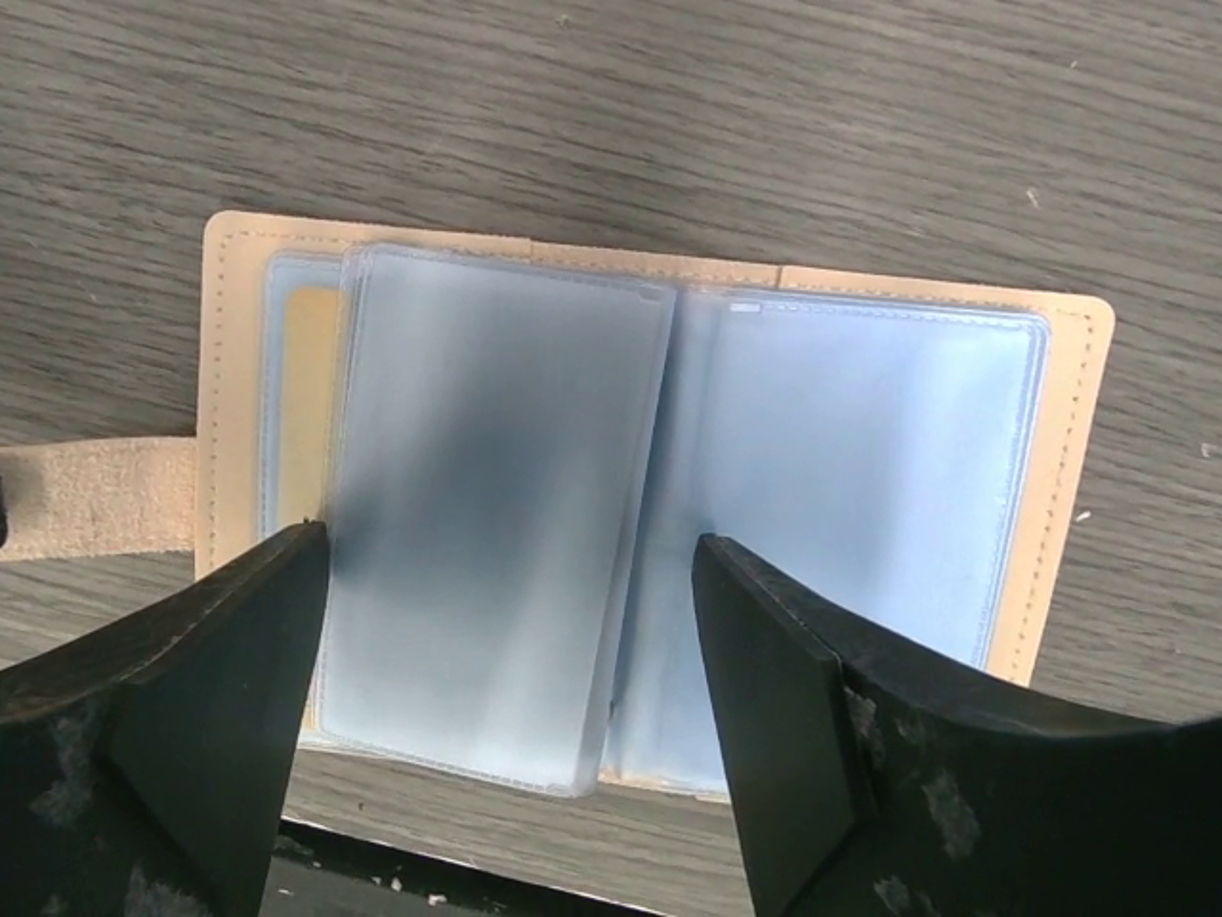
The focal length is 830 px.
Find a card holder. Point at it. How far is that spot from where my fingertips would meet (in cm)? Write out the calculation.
Where the fingertips would meet: pixel (503, 555), depth ≈ 14.9 cm
Card holder: pixel (844, 425), depth ≈ 14.5 cm
Forward = object depth − fingertip depth = 14.5 − 14.9 = -0.4 cm
Right of the fingertips ≈ 6.0 cm
Down from the fingertips ≈ -2.3 cm
Distance = √(forward² + right² + down²) = √((-0.4)² + 6.0² + (-2.3)²) = 6.4 cm
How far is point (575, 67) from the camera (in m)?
0.14
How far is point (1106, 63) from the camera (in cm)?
13.6
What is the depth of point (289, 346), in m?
0.15
